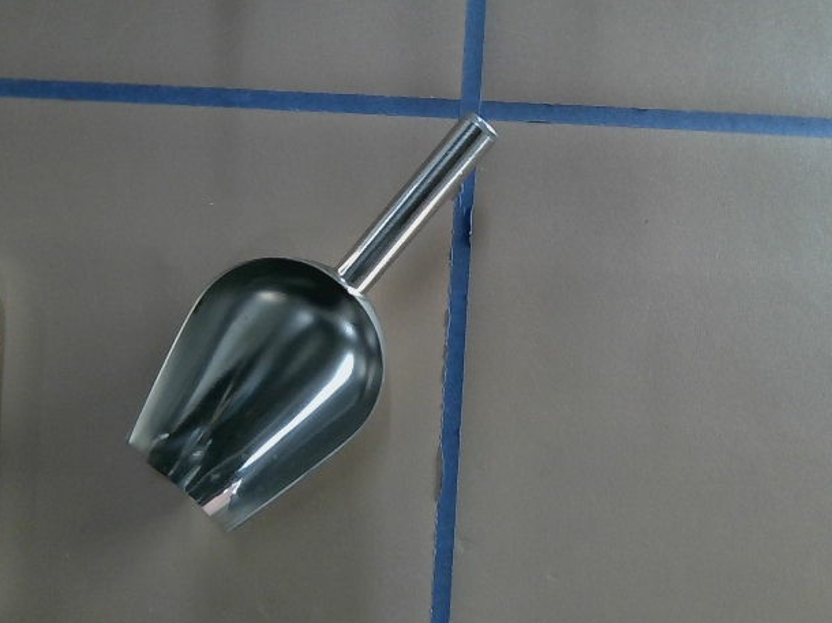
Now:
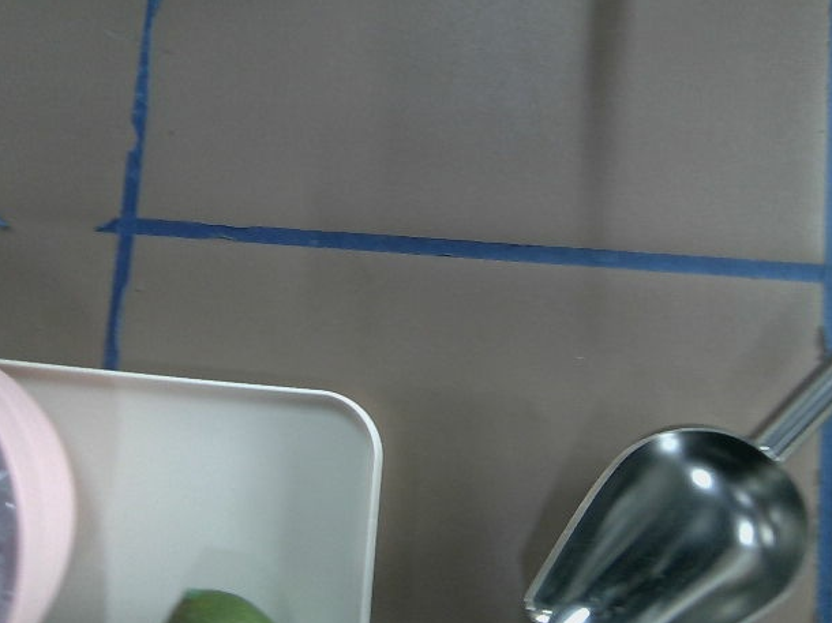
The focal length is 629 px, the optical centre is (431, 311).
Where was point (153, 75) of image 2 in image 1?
out of view
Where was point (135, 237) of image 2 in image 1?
out of view
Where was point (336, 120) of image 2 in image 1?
out of view
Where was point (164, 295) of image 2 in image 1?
out of view
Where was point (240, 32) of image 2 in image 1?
out of view
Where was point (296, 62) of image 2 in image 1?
out of view
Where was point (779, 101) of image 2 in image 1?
out of view
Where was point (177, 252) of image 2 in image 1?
out of view
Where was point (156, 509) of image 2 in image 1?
out of view
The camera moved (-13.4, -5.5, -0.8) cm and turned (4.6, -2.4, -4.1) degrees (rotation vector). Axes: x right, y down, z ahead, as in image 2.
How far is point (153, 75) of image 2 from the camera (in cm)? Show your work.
In image 1: out of view, so can't triangulate
Estimated depth ≈ 37.9 cm
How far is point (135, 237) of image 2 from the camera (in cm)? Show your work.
In image 1: out of view, so can't triangulate
Estimated depth ≈ 37.4 cm
